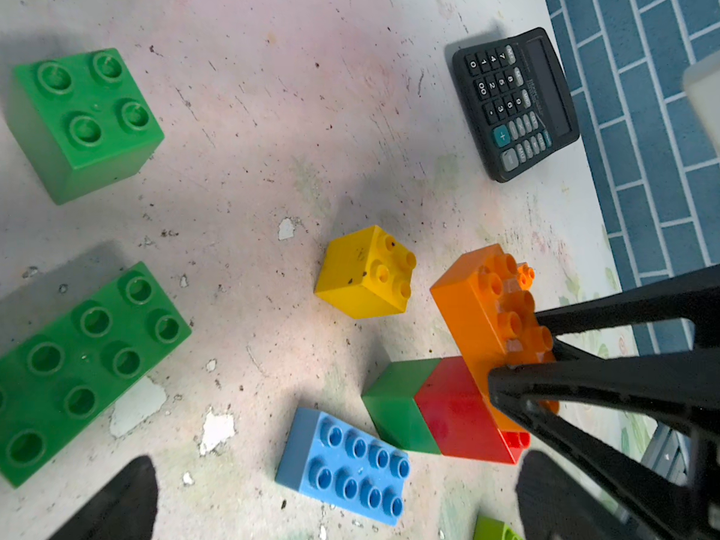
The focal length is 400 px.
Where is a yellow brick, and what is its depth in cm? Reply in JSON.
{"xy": [365, 275], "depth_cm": 19.1}
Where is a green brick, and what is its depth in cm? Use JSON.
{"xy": [29, 402], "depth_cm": 11.7}
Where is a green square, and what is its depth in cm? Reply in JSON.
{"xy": [389, 400], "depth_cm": 20.6}
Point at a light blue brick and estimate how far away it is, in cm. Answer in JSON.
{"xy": [337, 465], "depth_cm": 18.1}
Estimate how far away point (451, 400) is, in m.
0.178
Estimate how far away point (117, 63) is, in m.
0.132
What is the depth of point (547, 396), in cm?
14.1
